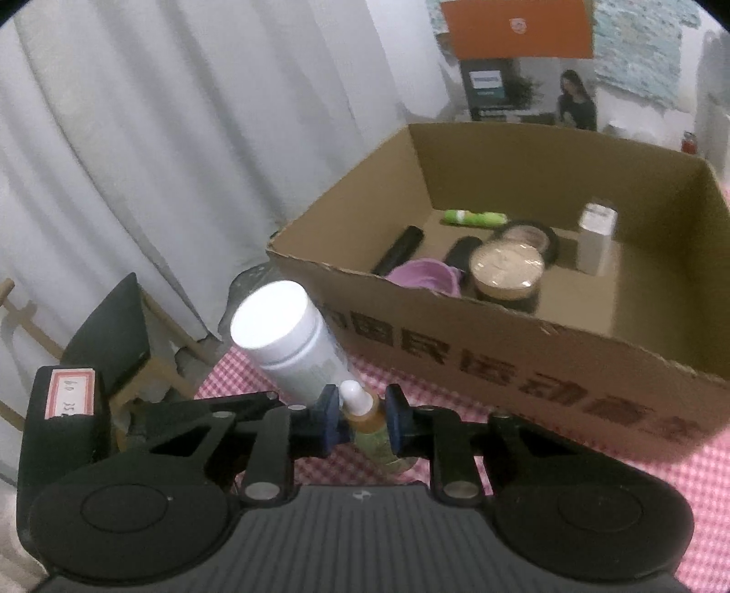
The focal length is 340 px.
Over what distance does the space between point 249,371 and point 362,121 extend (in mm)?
1334

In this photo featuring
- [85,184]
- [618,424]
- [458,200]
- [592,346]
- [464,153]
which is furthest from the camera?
[85,184]

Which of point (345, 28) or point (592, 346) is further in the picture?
point (345, 28)

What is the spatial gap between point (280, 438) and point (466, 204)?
333 millimetres

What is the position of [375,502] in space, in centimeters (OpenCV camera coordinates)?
(0.2, 3.3, 5.5)

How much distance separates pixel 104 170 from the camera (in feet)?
2.358

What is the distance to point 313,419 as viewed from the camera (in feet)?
0.307

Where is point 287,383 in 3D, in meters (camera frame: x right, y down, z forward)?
(-0.043, 0.040, 0.191)

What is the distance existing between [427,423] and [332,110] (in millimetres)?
1326

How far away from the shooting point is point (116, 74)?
622 mm

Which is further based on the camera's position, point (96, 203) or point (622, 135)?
point (622, 135)

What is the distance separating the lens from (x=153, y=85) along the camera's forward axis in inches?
28.74

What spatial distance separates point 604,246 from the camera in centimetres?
22.4

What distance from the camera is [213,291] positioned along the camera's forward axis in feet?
3.731

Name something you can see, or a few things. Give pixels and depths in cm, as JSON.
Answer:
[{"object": "white bottle", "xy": [596, 237], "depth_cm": 22.5}, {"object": "purple bowl", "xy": [427, 276], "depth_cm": 28.5}, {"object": "chair", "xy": [110, 338], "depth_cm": 59.2}, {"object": "open cardboard box", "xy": [525, 347], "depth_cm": 13.8}, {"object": "green tube", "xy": [475, 218], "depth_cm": 32.6}, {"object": "dropper bottle", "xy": [365, 422], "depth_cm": 12.8}]

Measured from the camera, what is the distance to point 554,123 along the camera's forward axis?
813 millimetres

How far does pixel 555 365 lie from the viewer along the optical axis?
0.134m

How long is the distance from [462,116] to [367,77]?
509mm
